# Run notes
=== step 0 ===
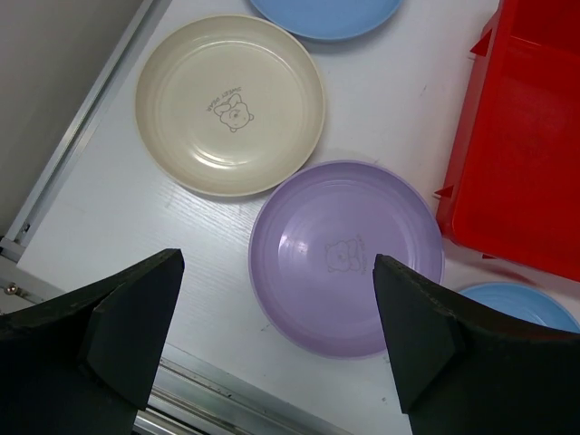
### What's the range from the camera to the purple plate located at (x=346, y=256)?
Around 37.9 centimeters.

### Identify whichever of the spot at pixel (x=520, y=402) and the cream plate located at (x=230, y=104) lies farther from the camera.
The cream plate located at (x=230, y=104).

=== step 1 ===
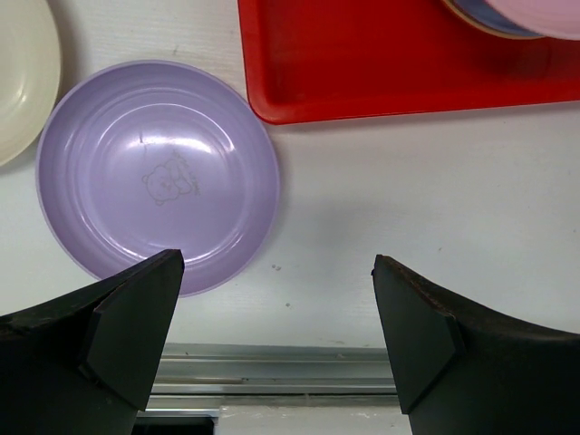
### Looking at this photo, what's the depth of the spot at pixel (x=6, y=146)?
Looks like 30.0 centimeters.

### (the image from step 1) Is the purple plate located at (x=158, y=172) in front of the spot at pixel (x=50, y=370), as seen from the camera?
Nope.

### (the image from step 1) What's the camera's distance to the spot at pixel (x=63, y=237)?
Estimated at 29.9 centimeters.

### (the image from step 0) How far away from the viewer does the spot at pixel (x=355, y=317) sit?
Somewhere near 37.1 centimeters.

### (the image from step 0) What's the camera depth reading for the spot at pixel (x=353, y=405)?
36.7 centimeters or so.

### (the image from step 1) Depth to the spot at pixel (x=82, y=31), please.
Maybe 29.2 centimeters.

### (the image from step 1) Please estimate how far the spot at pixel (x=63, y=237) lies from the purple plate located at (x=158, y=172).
Estimated: 9.6 centimeters.

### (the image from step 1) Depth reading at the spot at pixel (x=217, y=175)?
I'd say 32.0 centimeters.

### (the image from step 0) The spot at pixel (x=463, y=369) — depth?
7.3 centimeters or so.

